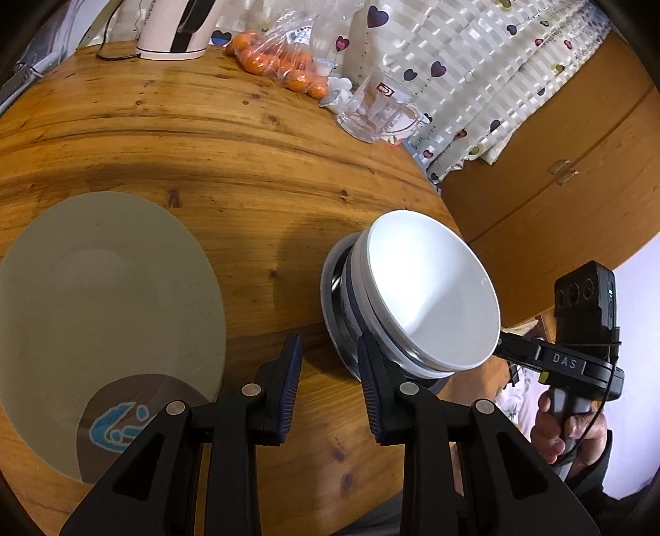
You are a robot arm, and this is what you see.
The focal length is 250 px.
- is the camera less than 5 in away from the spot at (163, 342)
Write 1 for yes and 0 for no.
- 1
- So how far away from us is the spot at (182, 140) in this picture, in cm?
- 18.4 cm
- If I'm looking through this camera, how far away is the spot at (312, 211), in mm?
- 228 mm
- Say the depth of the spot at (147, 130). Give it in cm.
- 16.7 cm
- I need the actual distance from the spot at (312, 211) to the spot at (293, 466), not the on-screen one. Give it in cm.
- 20.4 cm
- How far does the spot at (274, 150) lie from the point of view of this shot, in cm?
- 24.2 cm
